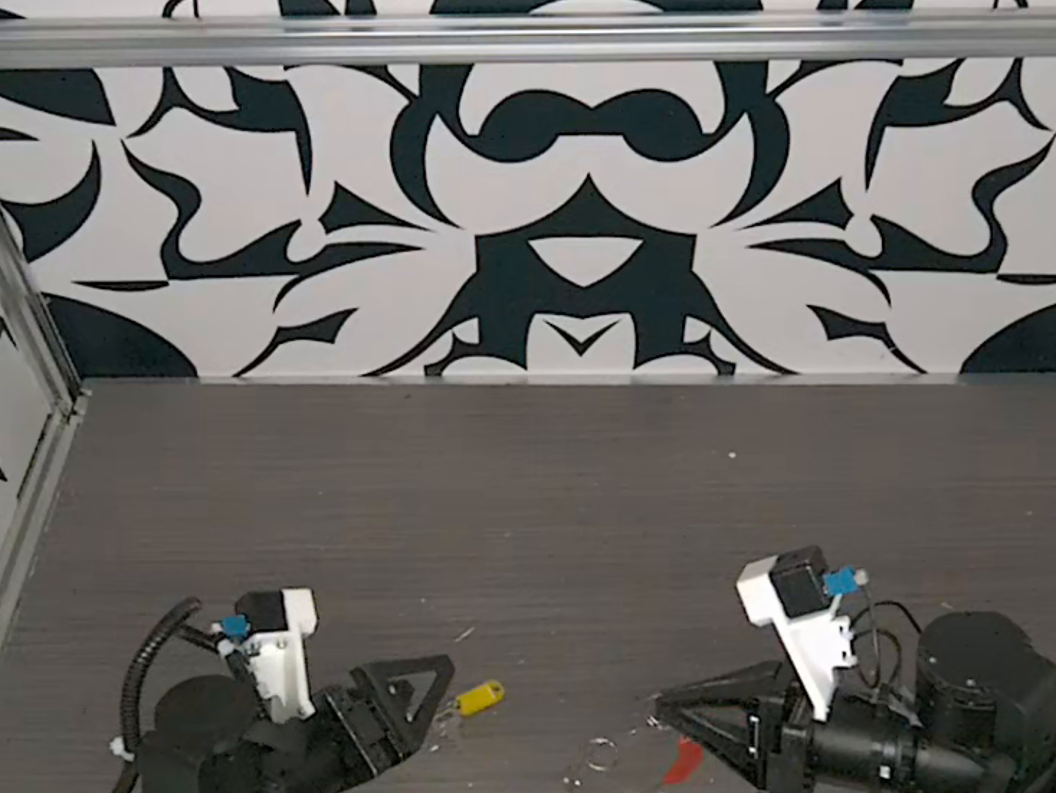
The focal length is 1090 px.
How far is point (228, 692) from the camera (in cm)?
63.3
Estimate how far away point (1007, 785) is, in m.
0.553
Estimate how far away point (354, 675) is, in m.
0.717
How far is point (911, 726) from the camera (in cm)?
60.5
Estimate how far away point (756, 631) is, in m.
0.623
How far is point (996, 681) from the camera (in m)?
0.537
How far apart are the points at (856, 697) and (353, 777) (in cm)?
32.5
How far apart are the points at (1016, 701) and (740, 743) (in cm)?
18.5
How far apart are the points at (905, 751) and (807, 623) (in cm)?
9.1
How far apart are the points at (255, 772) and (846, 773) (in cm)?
34.2
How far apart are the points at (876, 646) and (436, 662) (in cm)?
30.2
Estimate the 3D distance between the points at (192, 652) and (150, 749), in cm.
12.4
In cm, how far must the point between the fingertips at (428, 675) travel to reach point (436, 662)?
4.0
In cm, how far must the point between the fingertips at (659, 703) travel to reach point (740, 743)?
5.5
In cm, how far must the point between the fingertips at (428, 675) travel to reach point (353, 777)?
10.4
